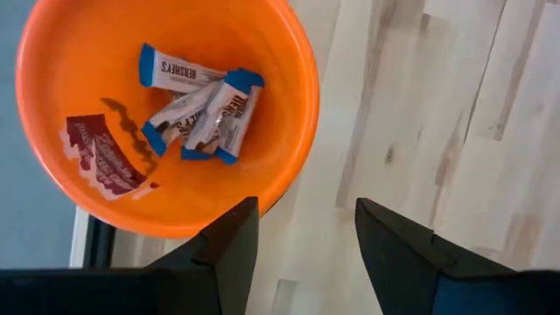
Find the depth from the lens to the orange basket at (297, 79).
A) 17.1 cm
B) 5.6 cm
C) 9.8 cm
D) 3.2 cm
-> A) 17.1 cm
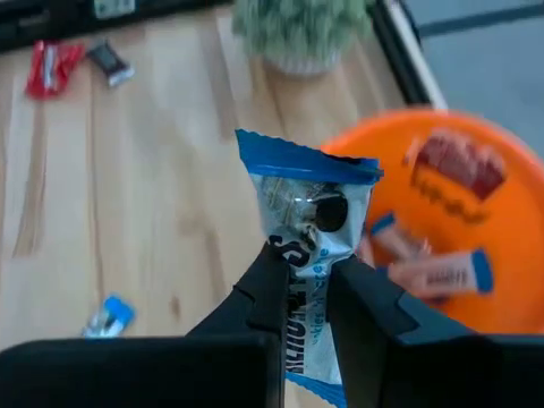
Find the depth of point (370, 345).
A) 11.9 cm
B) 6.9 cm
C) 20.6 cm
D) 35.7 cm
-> B) 6.9 cm
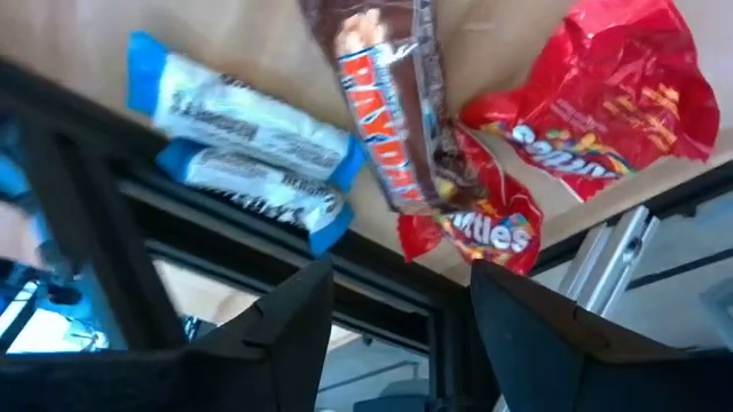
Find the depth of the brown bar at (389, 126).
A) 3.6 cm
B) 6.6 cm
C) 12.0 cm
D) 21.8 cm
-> C) 12.0 cm
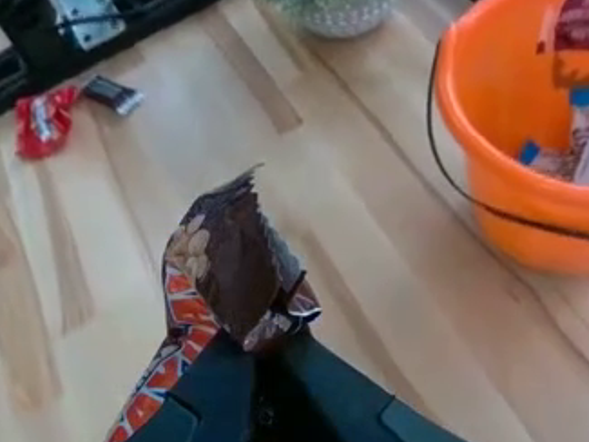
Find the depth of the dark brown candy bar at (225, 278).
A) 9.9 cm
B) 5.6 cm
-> A) 9.9 cm
